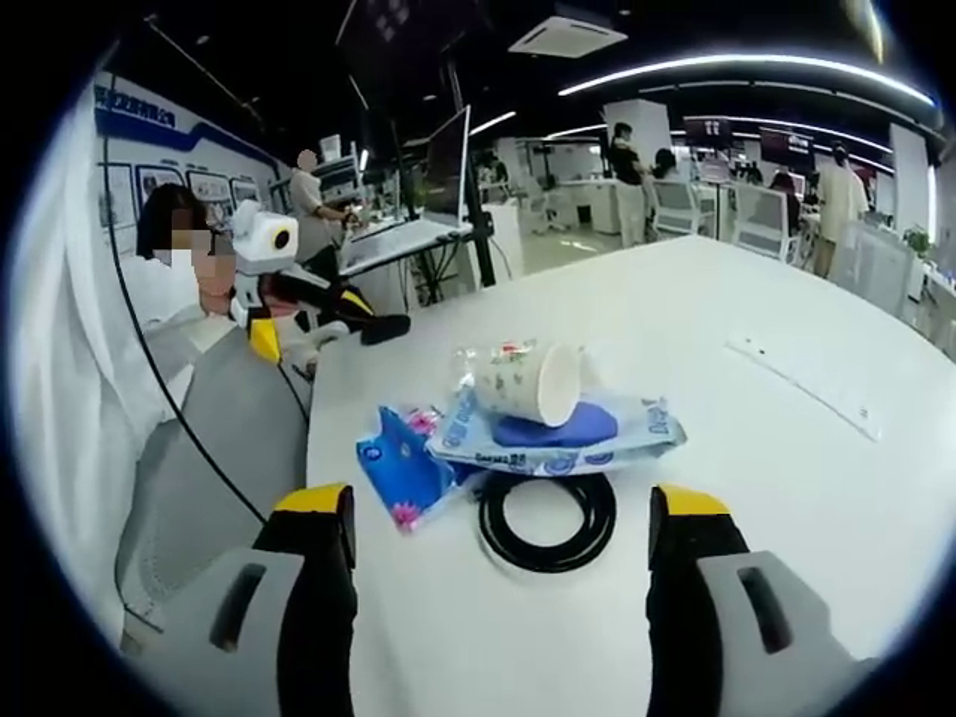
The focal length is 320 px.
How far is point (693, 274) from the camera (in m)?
0.61
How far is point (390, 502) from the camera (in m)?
0.25
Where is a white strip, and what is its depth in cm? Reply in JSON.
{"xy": [505, 115], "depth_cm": 440.5}
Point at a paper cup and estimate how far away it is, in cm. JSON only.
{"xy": [532, 384], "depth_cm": 25.2}
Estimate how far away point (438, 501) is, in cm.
23.0
